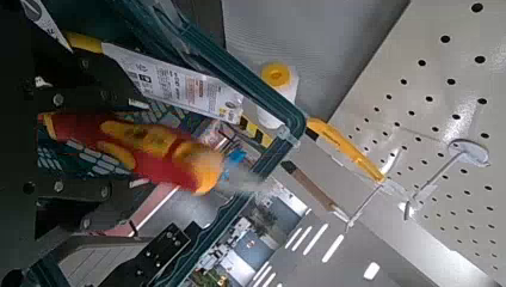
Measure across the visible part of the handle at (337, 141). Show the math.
Real size ≈ 9.4 cm
Opposite edges: (309, 118), (385, 179)
Apparent size = √((385 − 309)² + (179 − 118)²) = 97 px
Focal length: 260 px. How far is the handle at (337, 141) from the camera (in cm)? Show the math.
Depth = focal length × real size ÷ apparent size = 260 × 9.4 ÷ 97 = 25.2 cm
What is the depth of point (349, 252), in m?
3.172
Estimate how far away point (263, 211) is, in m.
3.745
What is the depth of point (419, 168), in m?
0.338
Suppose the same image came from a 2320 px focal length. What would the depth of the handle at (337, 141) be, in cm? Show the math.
Depth = focal length × real size ÷ apparent size = 2320 × 9.4 ÷ 97 = 224.8 cm
